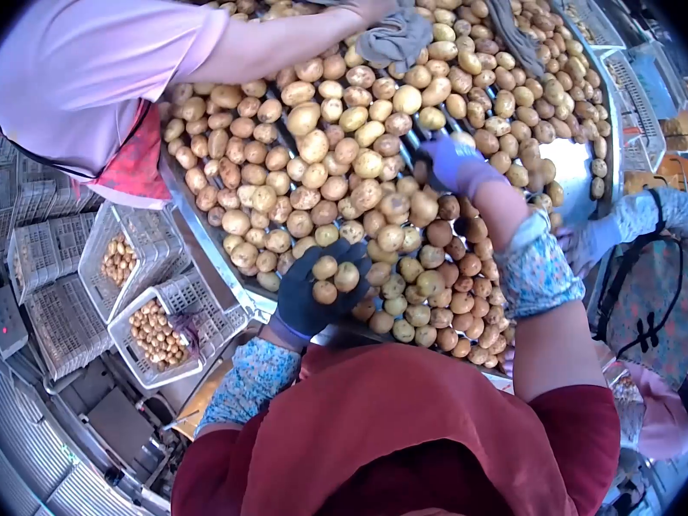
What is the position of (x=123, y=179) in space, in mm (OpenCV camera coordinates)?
(-392, -146, 333)

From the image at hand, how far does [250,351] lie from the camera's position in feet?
1.037

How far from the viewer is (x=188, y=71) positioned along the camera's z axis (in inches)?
6.21

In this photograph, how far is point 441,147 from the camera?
1.111 ft

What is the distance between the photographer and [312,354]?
466 millimetres

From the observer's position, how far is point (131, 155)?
31.0cm

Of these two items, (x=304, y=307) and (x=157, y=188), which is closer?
(x=304, y=307)

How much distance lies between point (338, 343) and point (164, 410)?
216.8 cm

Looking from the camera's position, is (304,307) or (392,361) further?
(304,307)

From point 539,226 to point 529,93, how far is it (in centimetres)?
31.8

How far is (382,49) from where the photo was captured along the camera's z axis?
0.310m

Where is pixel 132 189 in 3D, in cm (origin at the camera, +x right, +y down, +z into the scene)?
(-40.4, -13.9, 37.5)

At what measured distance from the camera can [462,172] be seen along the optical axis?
0.292 meters

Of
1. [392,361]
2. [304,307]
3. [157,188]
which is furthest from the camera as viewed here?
[157,188]

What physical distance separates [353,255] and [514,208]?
20.7 cm

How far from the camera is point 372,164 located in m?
0.360

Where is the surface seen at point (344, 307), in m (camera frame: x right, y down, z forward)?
(0.001, 0.068, 0.358)

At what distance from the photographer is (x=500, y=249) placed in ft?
0.861

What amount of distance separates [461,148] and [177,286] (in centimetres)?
98.2

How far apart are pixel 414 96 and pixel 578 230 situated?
407 millimetres

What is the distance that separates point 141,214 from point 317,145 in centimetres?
91.6

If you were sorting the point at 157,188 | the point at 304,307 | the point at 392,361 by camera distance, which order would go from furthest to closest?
the point at 157,188
the point at 304,307
the point at 392,361
